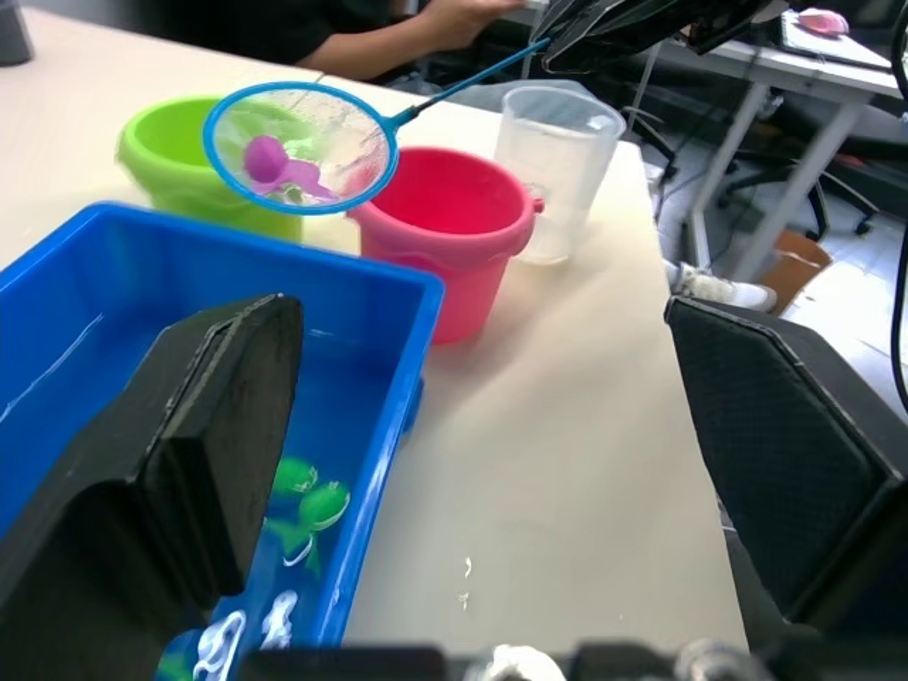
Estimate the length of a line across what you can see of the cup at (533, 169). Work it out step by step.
True span ≈ 8.0 cm
Endpoints: (495, 154), (594, 194)
Apparent span = sqrt((594 - 495)^2 + (194 - 154)^2) = 107 px
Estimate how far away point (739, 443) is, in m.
0.076
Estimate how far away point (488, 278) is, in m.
0.327
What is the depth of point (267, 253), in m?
0.269
